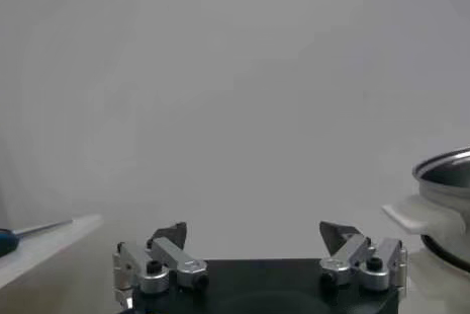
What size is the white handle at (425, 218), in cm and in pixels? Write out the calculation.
Physical size ≈ 6.9 cm
Edge pixels: (392, 204), (459, 234)
Size in pixels = sqrt((459 - 392)^2 + (234 - 204)^2) = 73 px
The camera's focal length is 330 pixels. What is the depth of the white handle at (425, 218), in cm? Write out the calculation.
Depth = focal length * physical size / size in pixels = 330 * 6.9 / 73 = 31.2 cm
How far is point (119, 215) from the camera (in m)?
0.653
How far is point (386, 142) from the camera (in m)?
0.598
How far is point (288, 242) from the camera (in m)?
0.626
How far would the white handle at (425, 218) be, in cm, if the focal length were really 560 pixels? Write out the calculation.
Depth = focal length * physical size / size in pixels = 560 * 6.9 / 73 = 52.9 cm
